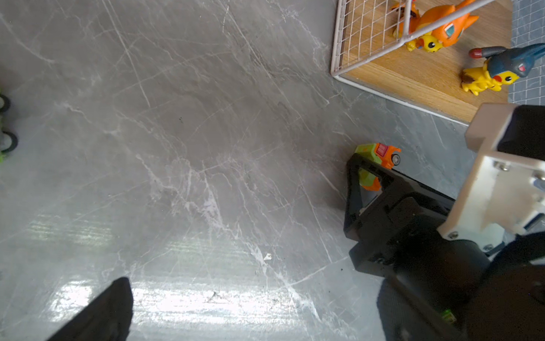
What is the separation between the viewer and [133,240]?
0.610 feet

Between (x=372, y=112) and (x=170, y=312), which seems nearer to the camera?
(x=170, y=312)

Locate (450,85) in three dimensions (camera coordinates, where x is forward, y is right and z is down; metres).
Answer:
(0.317, 0.219, -0.100)

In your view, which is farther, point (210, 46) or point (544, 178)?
point (210, 46)

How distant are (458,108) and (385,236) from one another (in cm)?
24.3

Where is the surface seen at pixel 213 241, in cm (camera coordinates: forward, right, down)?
(21.2, -5.0, 5.4)

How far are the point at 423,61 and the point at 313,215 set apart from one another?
214mm

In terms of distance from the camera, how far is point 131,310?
97mm

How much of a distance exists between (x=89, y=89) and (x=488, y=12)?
0.49 m

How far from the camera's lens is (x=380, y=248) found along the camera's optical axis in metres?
0.18

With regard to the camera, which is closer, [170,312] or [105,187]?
[105,187]

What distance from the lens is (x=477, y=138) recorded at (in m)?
0.17

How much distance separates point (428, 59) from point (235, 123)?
0.25 m

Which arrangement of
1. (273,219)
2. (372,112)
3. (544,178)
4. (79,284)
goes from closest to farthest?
(544,178)
(79,284)
(273,219)
(372,112)

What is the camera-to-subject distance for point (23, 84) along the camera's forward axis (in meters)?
0.15

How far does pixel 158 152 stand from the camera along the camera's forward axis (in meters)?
0.19

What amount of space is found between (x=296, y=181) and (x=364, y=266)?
8.7cm

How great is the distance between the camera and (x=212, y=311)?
0.703 feet

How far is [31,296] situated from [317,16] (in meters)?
0.32

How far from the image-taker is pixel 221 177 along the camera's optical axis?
21.2cm

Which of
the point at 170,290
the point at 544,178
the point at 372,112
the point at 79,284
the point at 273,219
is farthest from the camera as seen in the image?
the point at 372,112

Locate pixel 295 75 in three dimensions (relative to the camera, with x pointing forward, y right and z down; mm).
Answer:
(239, 22, -87)

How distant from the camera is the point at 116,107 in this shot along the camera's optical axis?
176 millimetres
